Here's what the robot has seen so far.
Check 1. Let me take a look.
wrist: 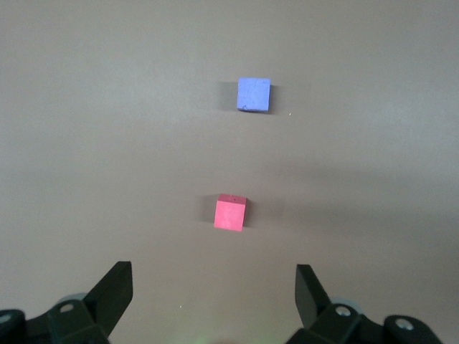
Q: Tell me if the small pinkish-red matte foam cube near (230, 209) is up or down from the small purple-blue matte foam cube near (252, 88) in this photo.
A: down
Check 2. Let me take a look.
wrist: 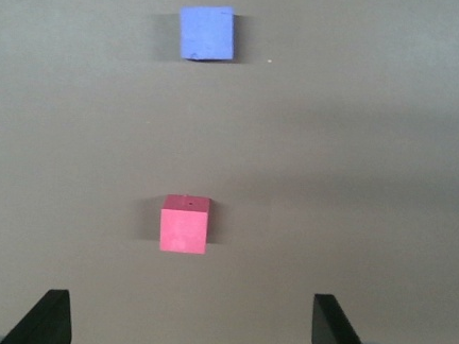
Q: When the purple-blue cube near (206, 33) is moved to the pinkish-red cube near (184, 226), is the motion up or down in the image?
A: down
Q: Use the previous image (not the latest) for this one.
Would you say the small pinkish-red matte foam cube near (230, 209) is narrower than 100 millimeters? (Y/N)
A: Y.
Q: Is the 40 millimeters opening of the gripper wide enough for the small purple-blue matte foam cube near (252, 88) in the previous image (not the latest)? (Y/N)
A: N.
